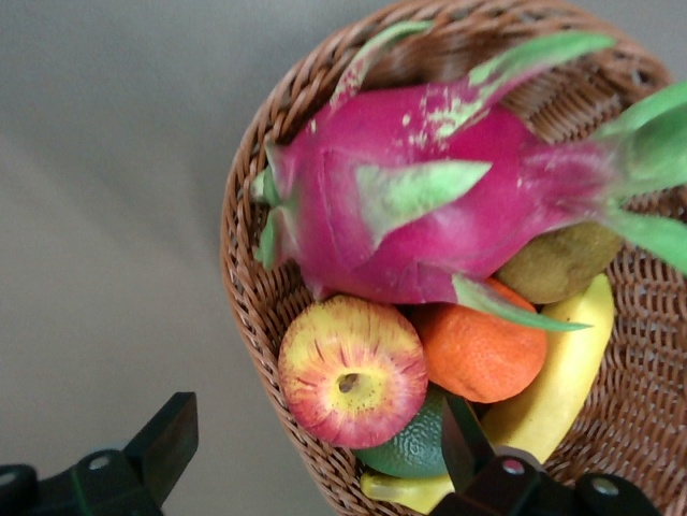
Nudge the apple a little rightward in the picture: are the banana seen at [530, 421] and the apple then further apart or closer together?
closer together
Seen from the wrist camera, should the robot steer its gripper left or right to approach the banana?
right
